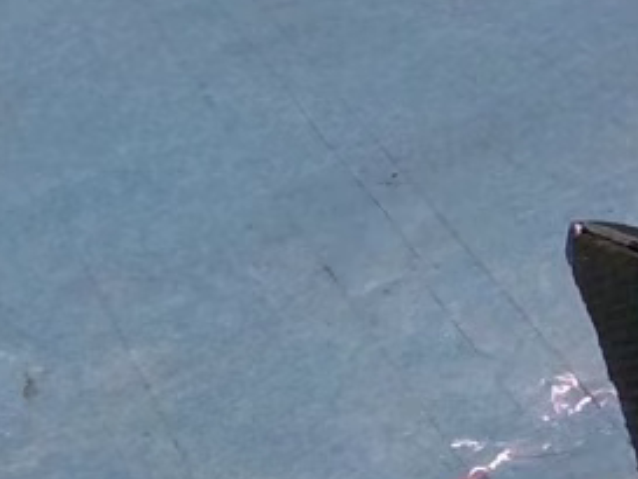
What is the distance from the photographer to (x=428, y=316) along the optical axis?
180 mm

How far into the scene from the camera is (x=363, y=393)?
0.558 feet

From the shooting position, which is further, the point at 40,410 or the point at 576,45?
the point at 576,45

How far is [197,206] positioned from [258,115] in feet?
0.090

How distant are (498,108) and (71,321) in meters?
0.104

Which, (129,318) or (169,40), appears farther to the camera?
(169,40)

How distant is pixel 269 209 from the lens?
18.9cm

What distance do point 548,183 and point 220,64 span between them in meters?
0.075

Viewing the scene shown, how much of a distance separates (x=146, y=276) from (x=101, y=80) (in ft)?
0.171

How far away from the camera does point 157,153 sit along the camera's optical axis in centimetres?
19.4

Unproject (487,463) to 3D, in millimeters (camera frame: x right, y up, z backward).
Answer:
(28, -38, -166)

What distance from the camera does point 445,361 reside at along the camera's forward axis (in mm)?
175

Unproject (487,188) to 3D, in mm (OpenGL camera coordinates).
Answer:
(34, 11, -197)

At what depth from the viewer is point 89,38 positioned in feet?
0.686

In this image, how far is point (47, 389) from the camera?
16.3cm

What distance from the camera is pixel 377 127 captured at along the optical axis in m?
0.203

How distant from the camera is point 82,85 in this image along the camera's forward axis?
20.1 centimetres

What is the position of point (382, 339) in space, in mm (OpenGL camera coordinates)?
(11, -18, -176)

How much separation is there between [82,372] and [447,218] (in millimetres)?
78

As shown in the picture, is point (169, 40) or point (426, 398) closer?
point (426, 398)
